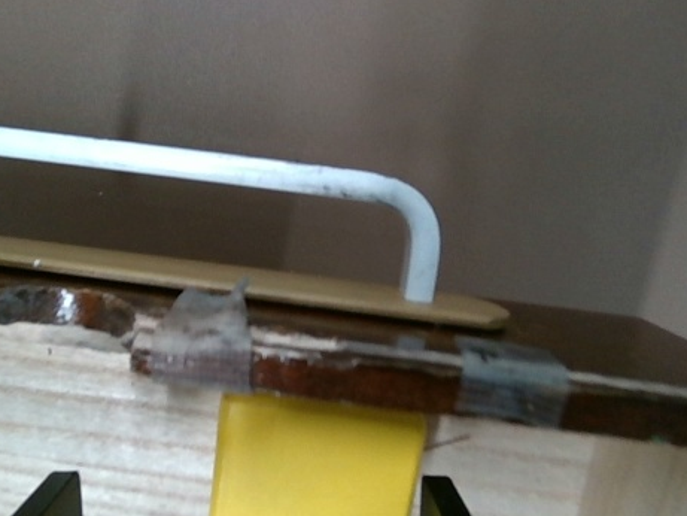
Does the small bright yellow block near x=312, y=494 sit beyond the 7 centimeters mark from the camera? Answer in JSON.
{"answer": true}
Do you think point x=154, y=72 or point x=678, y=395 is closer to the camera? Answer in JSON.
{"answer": "point x=678, y=395"}
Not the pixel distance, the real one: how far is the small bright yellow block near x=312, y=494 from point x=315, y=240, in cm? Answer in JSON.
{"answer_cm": 16.3}
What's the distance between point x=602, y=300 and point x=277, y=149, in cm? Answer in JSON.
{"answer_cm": 17.8}
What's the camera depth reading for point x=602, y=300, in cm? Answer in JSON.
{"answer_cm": 29.9}
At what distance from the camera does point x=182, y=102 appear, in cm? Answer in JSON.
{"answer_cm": 27.6}
